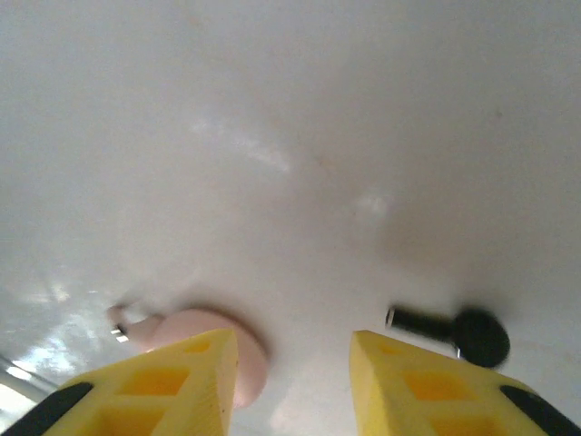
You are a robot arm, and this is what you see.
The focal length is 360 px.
Query: How far do the arm's fingertips sit from the black earbud at pixel (454,332)?
a) 2 inches
b) 3 inches
Result: a
Query: How far are the fingers' ends from the pink case at pixel (251,361)? A rough figure will do.
Result: 2 inches
